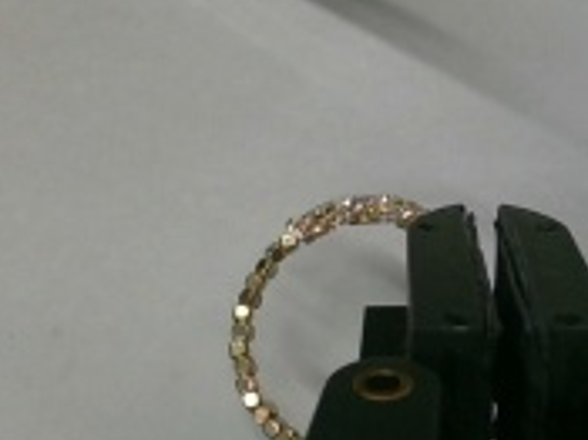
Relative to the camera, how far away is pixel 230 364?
13.7cm

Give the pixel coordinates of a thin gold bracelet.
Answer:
[263,310]

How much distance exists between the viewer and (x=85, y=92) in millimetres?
174

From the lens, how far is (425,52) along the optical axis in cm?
15.5

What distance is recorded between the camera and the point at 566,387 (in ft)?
0.232

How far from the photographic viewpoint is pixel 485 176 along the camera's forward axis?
5.50 inches

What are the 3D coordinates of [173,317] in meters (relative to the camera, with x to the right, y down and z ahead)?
(-0.022, 0.018, 0.144)

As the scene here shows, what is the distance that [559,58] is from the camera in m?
0.147

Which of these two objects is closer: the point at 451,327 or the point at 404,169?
the point at 451,327

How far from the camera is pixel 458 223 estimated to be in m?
0.094

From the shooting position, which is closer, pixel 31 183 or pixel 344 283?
pixel 344 283

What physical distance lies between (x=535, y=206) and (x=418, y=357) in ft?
0.232

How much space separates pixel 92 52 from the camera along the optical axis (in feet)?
0.584

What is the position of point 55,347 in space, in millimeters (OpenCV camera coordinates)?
(-44, 24, 148)

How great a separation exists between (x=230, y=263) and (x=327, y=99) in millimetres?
41

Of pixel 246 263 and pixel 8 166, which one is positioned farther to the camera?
pixel 8 166

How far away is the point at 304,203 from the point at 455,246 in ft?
0.200

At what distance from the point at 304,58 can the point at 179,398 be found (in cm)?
7.6
